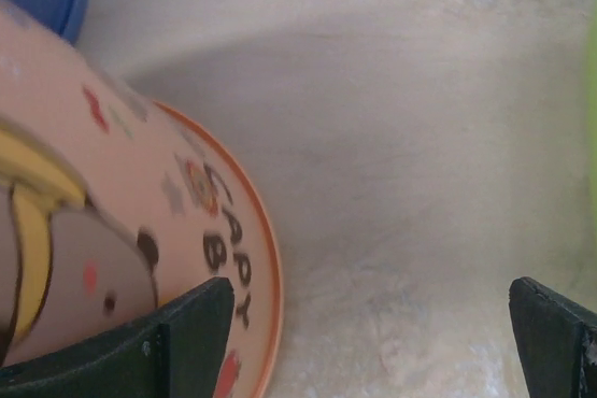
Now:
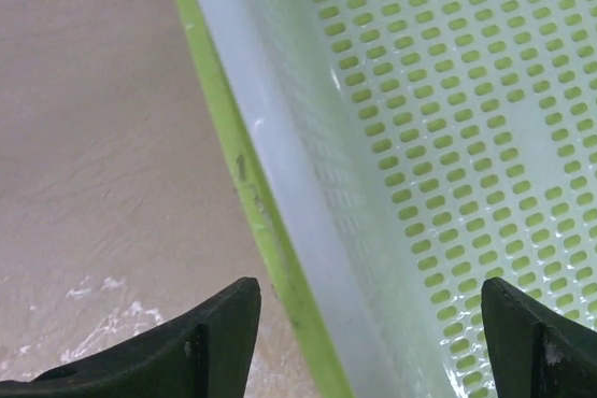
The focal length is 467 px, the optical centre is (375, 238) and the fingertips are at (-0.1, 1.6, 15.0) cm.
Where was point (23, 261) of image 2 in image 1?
[319, 223]
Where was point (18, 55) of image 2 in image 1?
[370, 50]
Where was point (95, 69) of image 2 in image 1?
[429, 77]
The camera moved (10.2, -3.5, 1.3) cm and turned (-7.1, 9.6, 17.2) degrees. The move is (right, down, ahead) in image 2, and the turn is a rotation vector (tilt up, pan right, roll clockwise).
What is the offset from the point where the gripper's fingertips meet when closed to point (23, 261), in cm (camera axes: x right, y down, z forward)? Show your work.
Match in image 1: (319, 223)
Lens distortion: small
Without the rotation = (319, 223) rotated by (7.1, -9.6, -17.2) degrees = (226, 194)
Shift in x = 226 − 23 = 203 px
Pixels from centre = 226 − 375 = -149 px
Depth = (focal length × move right − pixels from centre × move ahead) ÷ shift = (467 × 10.2 − (-149) × 1.3) ÷ 203 = (4763.4 − (-193.7)) ÷ 203 = 4957.1 ÷ 203 = 24.4 cm
Right of the camera ≈ -18.8 cm
Down from the camera ≈ 1.2 cm
From the fingertips = (right, down, depth) − fingertips = (-18.8, 1.2, 24.4) − (-0.1, 1.6, 15.0) = (-18.7, -0.4, 9.4) cm
Between the fingers? no
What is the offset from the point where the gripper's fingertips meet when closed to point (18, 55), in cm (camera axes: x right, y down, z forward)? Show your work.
Match in image 1: (370, 50)
Lens distortion: small
Without the rotation = (370, 50) rotated by (7.1, -9.6, -17.2) degrees = (219, -3)
Shift in x = 219 − 18 = 201 px
Pixels from centre = 219 − 375 = -156 px
Depth = (focal length × move right − pixels from centre × move ahead) ÷ shift = (467 × 10.2 − (-156) × 1.3) ÷ 201 = (4763.4 − (-202.8)) ÷ 201 = 4966.2 ÷ 201 = 24.7 cm
Right of the camera ≈ -19.2 cm
Down from the camera ≈ -9.9 cm
From the fingertips = (right, down, depth) − fingertips = (-19.2, -9.9, 24.7) − (-0.1, 1.6, 15.0) = (-19.1, -11.5, 9.7) cm
Between the fingers? no
